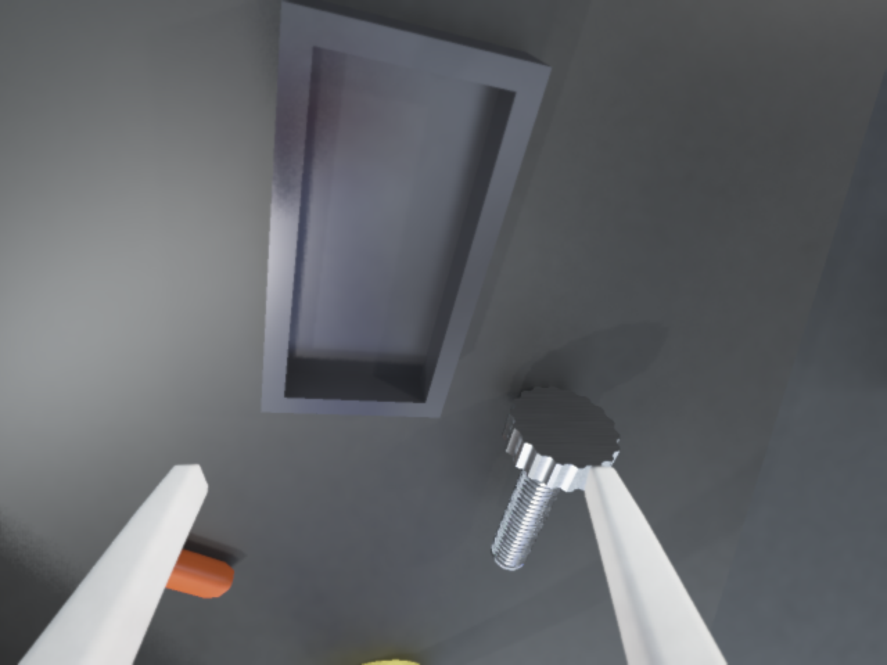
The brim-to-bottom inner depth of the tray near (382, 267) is 0.6 in.
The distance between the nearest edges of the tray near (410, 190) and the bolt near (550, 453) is 1.2 in.
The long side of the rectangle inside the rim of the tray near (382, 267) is 4.5 in.
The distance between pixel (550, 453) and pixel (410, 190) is 4.5 in.
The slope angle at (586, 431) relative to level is 90 deg.
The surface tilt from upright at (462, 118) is 90 deg.
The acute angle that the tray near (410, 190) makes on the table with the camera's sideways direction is 76 deg.
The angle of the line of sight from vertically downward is 39 deg.
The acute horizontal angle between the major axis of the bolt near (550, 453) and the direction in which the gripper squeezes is 80 deg.
